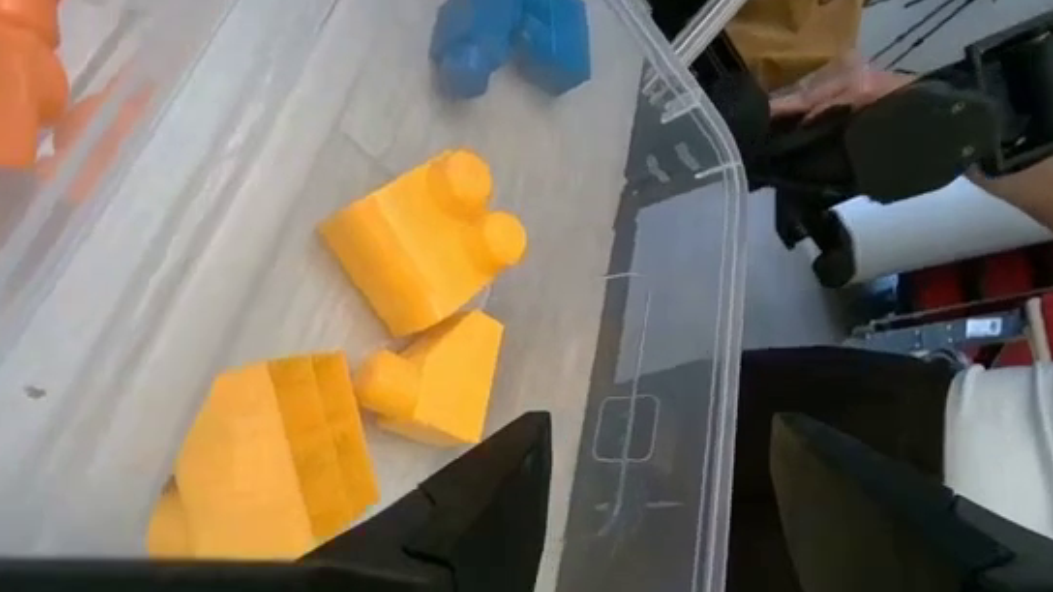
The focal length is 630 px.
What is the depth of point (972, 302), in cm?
274.3
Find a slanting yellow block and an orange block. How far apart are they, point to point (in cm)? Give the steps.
Slanting yellow block: pixel (424, 385), depth ≈ 28.1 cm
Orange block: pixel (421, 242), depth ≈ 28.2 cm
Gap in the image plane ≈ 6.4 cm
Depth gap = 28.2 − 28.1 = 0.1 cm
Straight-line distance = √(gap in the image plane² + depth gap²) = √(6.4² + 0.1²) = 6.4 cm
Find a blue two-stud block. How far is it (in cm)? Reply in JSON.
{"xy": [508, 18], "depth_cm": 37.4}
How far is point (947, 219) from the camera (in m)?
2.698
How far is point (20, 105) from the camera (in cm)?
18.1
